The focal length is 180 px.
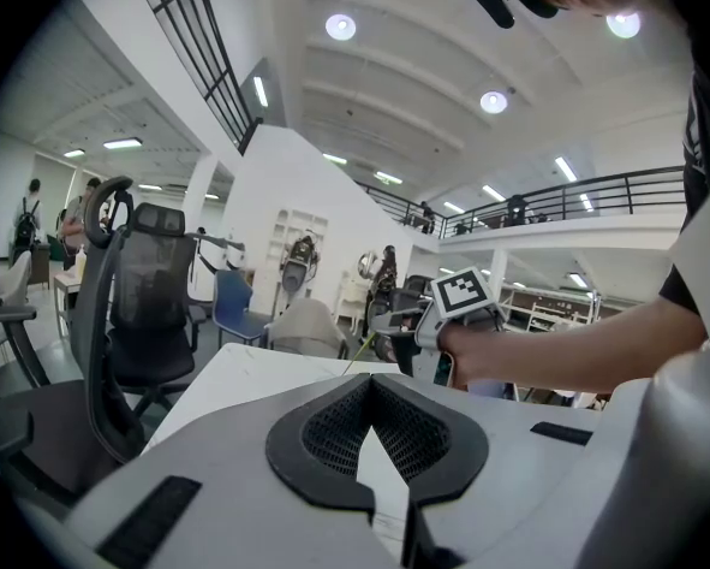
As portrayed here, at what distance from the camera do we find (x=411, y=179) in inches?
279.98

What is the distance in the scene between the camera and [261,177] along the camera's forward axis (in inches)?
116.77

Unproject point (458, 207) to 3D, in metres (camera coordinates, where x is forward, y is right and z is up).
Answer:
(7.214, 4.675, 3.541)

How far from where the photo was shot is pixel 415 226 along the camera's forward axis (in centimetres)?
563.1

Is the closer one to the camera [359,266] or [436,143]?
[359,266]

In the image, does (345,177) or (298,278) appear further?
(345,177)

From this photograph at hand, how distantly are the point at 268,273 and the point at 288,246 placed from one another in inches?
23.51

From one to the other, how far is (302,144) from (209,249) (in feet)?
8.793

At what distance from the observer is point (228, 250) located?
2374 mm

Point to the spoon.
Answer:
(365, 344)

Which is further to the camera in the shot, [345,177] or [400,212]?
[400,212]

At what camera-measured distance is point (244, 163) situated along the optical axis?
2.915 meters

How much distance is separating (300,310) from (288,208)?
258.6 centimetres

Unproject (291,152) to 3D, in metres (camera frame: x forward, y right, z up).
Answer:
(3.029, -1.271, 2.582)

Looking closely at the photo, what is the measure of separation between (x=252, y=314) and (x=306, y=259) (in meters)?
1.276

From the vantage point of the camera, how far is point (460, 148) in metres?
4.582

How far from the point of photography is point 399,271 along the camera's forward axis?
3.875 m

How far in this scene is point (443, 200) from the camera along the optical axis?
707.8cm
